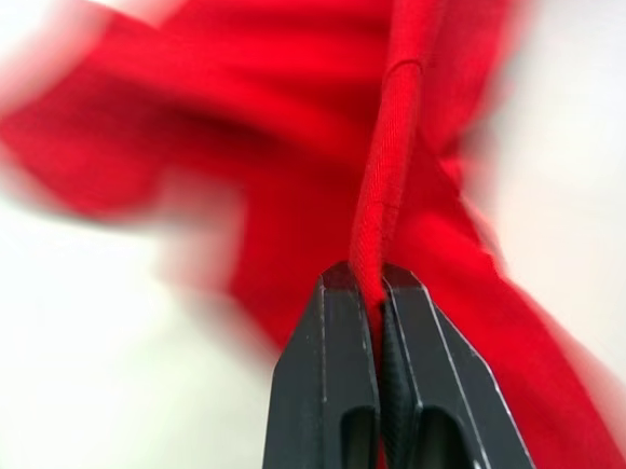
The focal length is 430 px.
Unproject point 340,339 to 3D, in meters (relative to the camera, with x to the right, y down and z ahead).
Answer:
(0.004, 0.016, 0.064)

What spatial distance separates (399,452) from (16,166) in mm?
227

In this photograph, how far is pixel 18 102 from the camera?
21.7 centimetres

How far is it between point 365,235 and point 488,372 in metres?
0.035

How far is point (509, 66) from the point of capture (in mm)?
175

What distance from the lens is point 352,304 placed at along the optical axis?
6.9 centimetres

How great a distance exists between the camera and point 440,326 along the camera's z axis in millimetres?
68

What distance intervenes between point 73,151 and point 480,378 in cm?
20.8

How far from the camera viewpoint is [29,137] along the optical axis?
20.8 cm

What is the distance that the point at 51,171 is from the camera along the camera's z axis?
20.2cm

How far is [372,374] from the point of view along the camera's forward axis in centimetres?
5.9

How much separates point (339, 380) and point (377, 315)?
1.8cm

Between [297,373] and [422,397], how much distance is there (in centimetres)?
1.8

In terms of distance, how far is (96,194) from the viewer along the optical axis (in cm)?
19.8

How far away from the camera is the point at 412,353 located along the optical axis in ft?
0.209

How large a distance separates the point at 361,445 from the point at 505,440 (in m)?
0.019

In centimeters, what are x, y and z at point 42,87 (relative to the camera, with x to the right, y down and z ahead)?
(-13.9, -7.5, 21.7)

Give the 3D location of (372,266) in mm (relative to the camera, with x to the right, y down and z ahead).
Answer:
(11, 6, 81)
